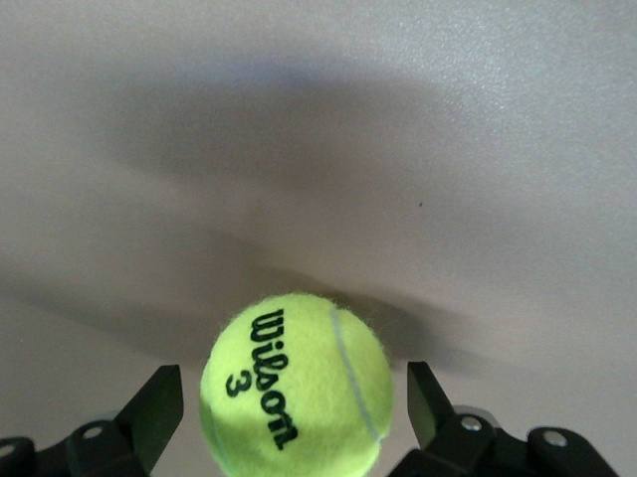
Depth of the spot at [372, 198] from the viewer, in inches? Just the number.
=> 5.6
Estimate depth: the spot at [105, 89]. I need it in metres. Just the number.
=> 0.139
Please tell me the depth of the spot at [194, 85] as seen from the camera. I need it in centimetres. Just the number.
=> 13.5
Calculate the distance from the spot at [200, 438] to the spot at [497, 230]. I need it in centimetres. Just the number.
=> 17.4
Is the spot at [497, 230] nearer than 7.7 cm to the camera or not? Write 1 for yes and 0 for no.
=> 0
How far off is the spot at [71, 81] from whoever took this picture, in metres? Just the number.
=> 0.139
